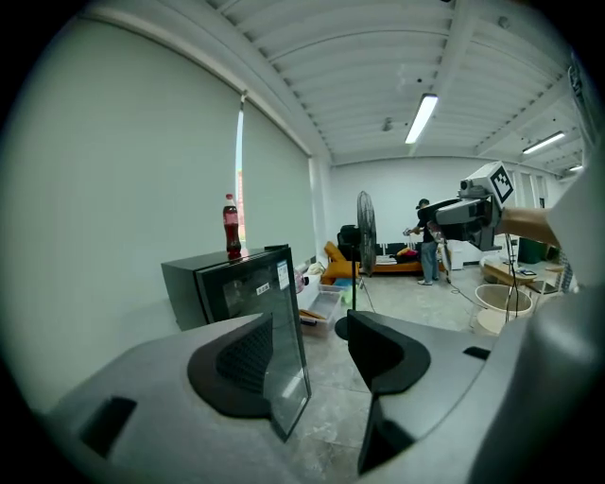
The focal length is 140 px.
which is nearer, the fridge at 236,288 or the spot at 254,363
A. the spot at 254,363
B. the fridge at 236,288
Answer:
A
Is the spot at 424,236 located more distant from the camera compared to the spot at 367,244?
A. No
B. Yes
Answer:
B
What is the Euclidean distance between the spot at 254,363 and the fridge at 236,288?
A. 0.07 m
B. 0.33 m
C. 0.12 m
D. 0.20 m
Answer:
B
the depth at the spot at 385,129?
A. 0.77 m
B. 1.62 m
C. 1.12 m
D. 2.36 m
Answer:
B
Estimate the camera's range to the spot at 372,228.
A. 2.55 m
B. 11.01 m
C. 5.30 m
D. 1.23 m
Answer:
D
